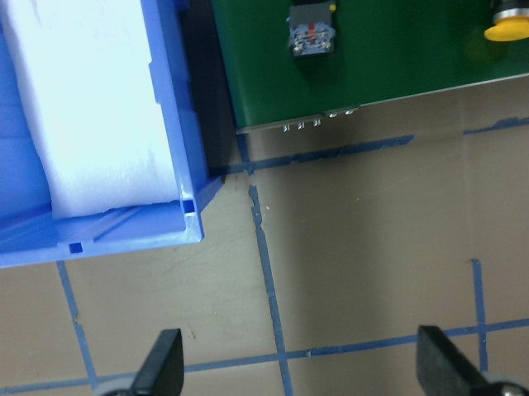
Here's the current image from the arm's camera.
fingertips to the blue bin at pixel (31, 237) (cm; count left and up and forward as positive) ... [+22.9, +0.1, +19.0]
